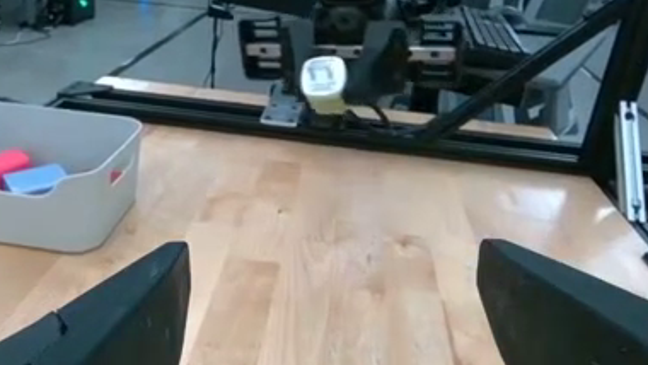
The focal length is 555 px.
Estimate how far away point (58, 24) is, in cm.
474.6
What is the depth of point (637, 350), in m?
0.065
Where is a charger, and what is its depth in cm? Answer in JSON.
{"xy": [321, 81], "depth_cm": 38.9}
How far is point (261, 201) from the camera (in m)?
0.595
